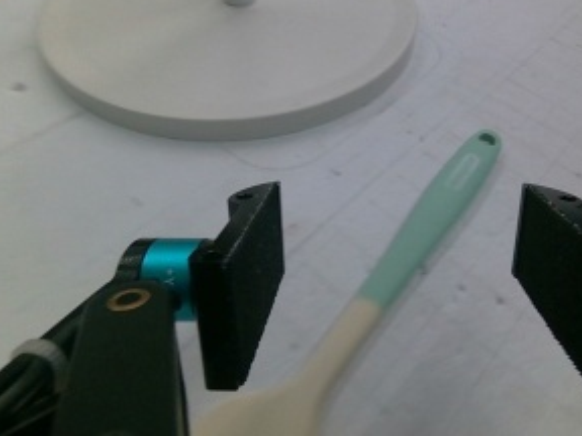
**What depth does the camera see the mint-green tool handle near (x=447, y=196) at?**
Somewhere near 7.3 in.

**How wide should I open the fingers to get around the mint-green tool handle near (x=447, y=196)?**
Maybe 0.7 in.

